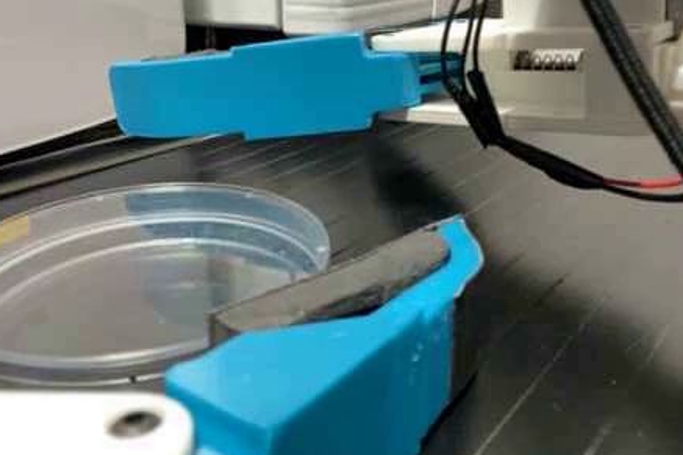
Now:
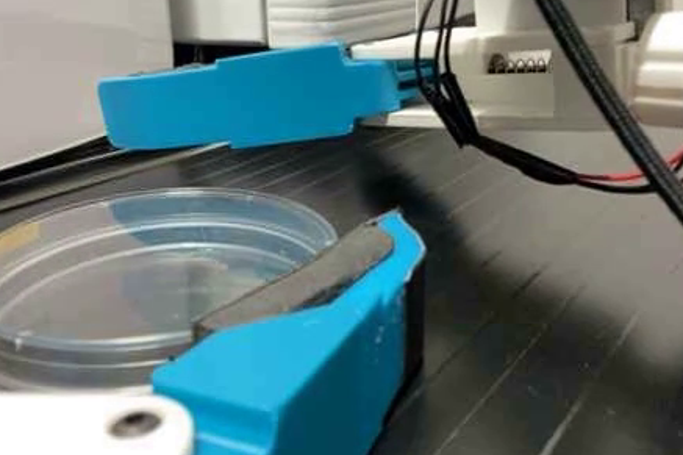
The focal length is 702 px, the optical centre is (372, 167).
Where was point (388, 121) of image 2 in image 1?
[408, 116]
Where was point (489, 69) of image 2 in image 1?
[515, 65]
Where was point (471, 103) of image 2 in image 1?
[497, 102]
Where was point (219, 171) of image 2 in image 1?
[230, 159]
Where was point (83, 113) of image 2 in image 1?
[93, 95]
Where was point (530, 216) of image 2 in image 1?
[551, 217]
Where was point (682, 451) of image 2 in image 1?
out of view
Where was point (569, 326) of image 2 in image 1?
[595, 338]
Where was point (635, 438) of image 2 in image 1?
out of view
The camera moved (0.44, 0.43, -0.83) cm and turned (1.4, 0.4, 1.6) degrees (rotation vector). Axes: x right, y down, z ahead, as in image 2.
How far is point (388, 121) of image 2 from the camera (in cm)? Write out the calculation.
Same point in image 1: (408, 116)
Lens distortion: small
Without the rotation = (408, 116) rotated by (-1.4, -0.4, -1.6) degrees = (402, 132)
Parallax in x = 402 - 388 = 14 px
Pixels from centre = 402 - 372 = 30 px
Depth = (focal length × move right - pixels from centre × move ahead) / parallax = (702 × 0.44 - 30 × (-0.83)) / 14 = (308.88 - (-24.9)) / 14 = 333.78 / 14 = 23.8 cm
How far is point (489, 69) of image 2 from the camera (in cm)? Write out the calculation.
Same point in image 1: (515, 65)
Lens distortion: small
Without the rotation = (515, 65) rotated by (-1.4, -0.4, -1.6) degrees = (507, 79)
Parallax in x = 507 - 489 = 18 px
Pixels from centre = 507 - 372 = 135 px
Depth = (focal length × move right - pixels from centre × move ahead) / parallax = (702 × 0.44 - 135 × (-0.83)) / 18 = (308.88 - (-112.05)) / 18 = 420.93 / 18 = 23.4 cm
